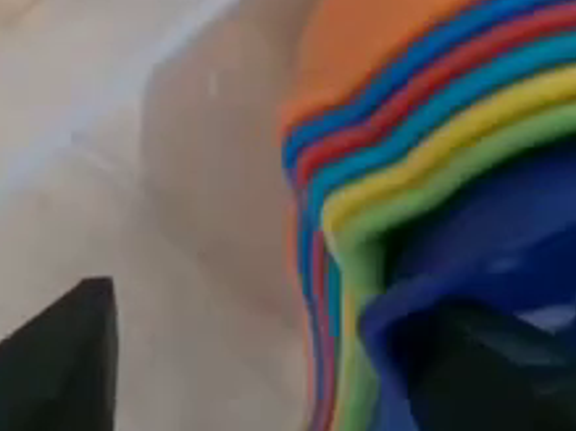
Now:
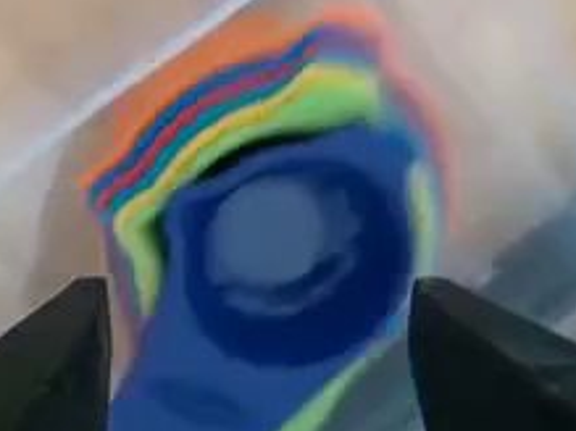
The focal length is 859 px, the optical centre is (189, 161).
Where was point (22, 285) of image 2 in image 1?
[126, 207]
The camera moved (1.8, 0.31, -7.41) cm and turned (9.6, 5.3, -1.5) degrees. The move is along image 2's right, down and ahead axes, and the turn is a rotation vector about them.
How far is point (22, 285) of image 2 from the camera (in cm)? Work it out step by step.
Same point in image 1: (126, 207)
Lens distortion: small
Without the rotation = (126, 207) rotated by (-9.6, -5.3, 1.5) degrees = (40, 353)
Shift in y = 353 - 285 = 68 px
Pixels from centre = 353 - 161 = 192 px
Depth = (focal length * move down - pixels from centre * move ahead) / shift = (859 * 0.31 - 192 * (-7.41)) / 68 = (266.29 - (-1422.72)) / 68 = 1689.01 / 68 = 24.8 cm
